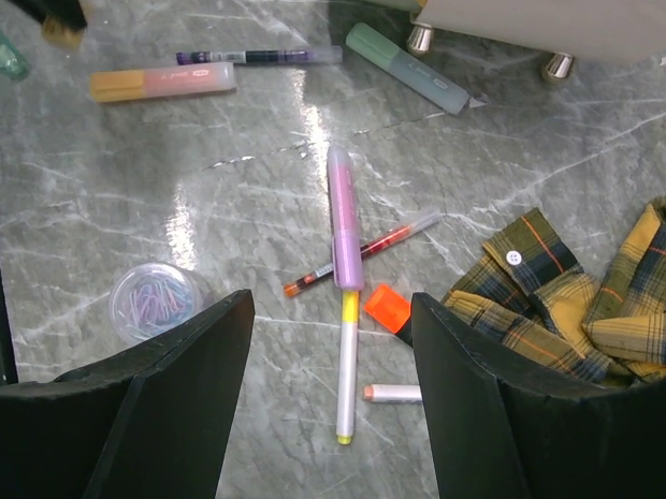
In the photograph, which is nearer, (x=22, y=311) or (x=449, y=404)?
(x=449, y=404)

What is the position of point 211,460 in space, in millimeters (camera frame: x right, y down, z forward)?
(-31, 53, 107)

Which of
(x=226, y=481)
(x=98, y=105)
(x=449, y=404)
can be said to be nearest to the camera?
(x=449, y=404)

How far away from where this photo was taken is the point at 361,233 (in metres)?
0.353

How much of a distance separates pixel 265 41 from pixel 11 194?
247 millimetres

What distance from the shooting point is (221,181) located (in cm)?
35.4

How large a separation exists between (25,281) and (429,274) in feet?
1.060

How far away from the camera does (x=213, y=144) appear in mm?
358

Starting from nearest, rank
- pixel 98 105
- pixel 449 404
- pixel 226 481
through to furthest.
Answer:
pixel 449 404 → pixel 226 481 → pixel 98 105

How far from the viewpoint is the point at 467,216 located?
35.9 cm

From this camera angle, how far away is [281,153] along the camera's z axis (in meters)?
0.359

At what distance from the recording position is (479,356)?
8.7 centimetres

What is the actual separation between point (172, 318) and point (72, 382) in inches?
9.40

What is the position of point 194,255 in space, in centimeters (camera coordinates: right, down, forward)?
(-11.1, 0.5, 34.4)

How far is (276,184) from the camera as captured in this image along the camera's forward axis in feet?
1.166

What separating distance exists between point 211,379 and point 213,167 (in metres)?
0.278

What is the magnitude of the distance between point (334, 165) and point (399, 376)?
0.579 feet

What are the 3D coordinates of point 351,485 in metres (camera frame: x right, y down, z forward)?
(0.015, 0.183, 0.325)

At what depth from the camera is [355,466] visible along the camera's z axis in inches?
12.86

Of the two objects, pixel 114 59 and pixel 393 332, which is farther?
pixel 114 59

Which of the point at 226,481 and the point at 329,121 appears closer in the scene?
the point at 226,481

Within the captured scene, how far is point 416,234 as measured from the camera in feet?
1.164

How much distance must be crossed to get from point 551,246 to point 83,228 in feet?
1.254
